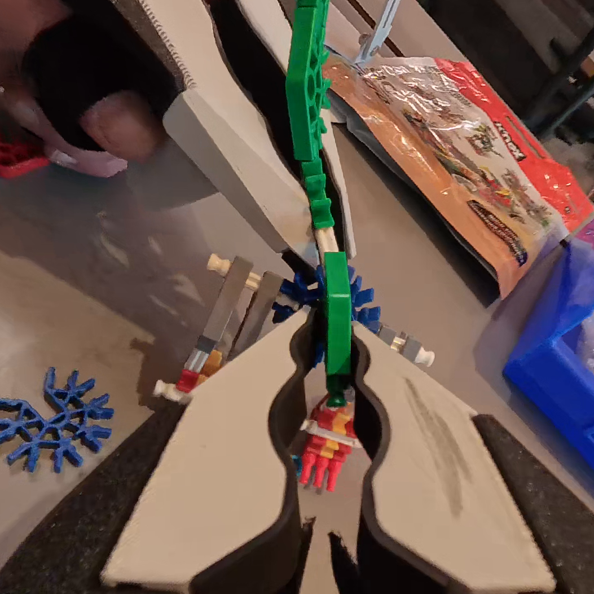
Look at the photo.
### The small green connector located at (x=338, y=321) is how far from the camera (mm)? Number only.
123

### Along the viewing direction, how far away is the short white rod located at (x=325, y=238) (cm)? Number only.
14.8

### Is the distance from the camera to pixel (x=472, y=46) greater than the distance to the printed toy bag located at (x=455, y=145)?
yes

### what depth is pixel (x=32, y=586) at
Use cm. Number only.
6.0

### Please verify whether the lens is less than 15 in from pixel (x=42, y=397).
yes

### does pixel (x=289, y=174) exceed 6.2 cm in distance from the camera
yes

